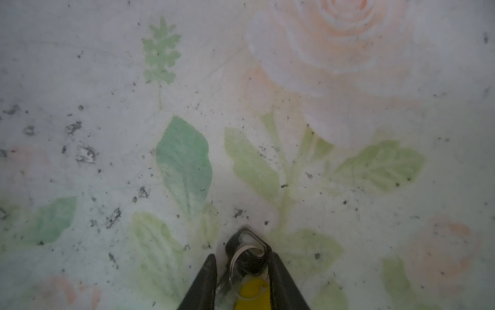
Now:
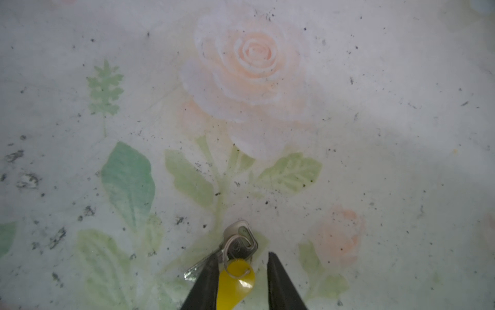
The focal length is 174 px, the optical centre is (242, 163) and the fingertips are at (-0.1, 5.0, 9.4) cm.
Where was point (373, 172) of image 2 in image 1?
out of view
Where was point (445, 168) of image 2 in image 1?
out of view
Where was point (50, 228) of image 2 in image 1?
[107, 206]
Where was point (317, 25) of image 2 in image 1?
out of view
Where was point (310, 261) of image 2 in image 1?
[396, 281]
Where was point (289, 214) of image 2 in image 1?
[374, 220]
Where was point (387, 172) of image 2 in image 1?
out of view
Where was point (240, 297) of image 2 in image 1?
out of view
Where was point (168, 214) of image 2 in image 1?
[225, 204]
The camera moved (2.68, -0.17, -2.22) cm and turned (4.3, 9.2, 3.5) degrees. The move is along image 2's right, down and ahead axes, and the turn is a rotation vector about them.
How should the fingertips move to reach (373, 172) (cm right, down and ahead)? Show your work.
Same point in image 1: out of view, so can't triangulate
Depth ≈ 15.2 cm
Right of the camera = (x - centre x) * depth / focal length = (373 - 242) * 15.2 / 174 = 11.4 cm
Down from the camera = (y - centre y) * depth / focal length = (172 - 163) * 15.2 / 174 = 0.8 cm
From the fingertips = (right, down, depth) - fingertips = (11.4, 0.8, 15.2) - (-0.1, 5.0, 9.4) = (11.5, -4.2, 5.8) cm
Between the fingers? no
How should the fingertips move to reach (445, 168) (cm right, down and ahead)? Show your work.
Same point in image 1: out of view, so can't triangulate
Depth ≈ 16.8 cm
Right of the camera ≈ 19.7 cm
Down from the camera ≈ 0.3 cm
From the fingertips = (right, down, depth) - fingertips = (19.7, 0.3, 16.8) - (-0.1, 5.0, 9.4) = (19.8, -4.7, 7.4) cm
Between the fingers? no
